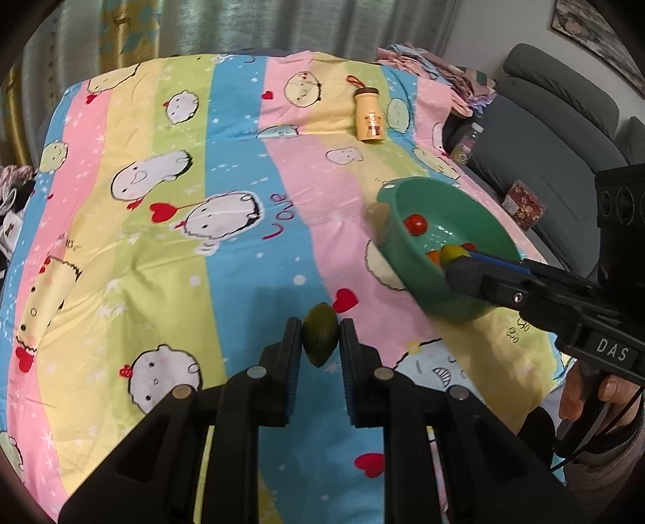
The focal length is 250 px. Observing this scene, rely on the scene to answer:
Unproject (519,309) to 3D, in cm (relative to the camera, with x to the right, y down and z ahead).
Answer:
(9.0, 2.1, 8.6)

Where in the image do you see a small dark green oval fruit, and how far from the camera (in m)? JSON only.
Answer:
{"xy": [320, 339], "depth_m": 0.109}

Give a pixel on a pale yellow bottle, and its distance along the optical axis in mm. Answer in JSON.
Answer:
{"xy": [369, 116], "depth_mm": 501}

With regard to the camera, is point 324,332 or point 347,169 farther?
point 347,169

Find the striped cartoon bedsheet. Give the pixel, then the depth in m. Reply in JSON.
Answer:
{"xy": [161, 249], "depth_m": 0.230}

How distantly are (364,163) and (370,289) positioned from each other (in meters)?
0.297

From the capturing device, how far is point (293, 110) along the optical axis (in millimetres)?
478

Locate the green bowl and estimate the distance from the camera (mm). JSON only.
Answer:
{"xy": [415, 278], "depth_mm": 231}

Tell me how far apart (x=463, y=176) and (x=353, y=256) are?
1.854 ft

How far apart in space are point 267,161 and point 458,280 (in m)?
0.384

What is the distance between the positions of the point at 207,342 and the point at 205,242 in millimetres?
107

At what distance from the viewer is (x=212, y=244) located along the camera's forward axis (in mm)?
241

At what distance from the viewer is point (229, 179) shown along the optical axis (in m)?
0.353

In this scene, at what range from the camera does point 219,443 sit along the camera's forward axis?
46 millimetres

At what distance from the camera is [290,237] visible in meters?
0.270

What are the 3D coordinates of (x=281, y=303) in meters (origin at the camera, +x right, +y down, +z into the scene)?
(-0.043, 0.041, 0.247)

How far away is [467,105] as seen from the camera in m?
0.573

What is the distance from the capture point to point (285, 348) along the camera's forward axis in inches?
3.63

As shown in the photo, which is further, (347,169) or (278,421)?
(347,169)

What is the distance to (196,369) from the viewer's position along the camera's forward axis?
0.187 meters

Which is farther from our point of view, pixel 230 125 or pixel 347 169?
pixel 230 125
